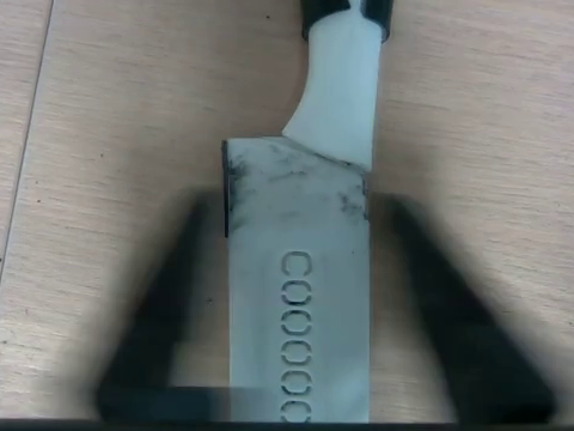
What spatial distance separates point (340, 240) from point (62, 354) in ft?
0.34

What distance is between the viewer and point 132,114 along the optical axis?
0.14 m

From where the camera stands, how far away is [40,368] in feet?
0.43

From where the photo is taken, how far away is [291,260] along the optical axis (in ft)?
0.36

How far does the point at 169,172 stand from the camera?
14.2cm

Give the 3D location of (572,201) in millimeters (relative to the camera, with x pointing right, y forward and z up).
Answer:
(108, 153, 5)

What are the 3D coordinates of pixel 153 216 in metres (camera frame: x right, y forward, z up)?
(-0.048, 0.140, 0.000)

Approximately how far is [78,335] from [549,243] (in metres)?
0.17

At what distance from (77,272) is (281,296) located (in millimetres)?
77

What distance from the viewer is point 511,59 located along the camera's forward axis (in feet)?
0.52

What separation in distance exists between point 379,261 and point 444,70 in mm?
79

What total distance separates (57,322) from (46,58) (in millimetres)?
96

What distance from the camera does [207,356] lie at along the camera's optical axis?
13.1 cm

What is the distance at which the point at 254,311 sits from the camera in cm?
10.9

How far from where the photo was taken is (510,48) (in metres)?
0.16

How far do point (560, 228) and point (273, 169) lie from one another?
0.12 m

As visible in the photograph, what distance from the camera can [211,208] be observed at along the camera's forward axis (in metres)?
0.14

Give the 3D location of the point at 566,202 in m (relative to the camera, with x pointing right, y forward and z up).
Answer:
(0.106, 0.153, 0.005)

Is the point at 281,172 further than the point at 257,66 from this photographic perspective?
No

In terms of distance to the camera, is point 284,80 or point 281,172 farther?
point 284,80
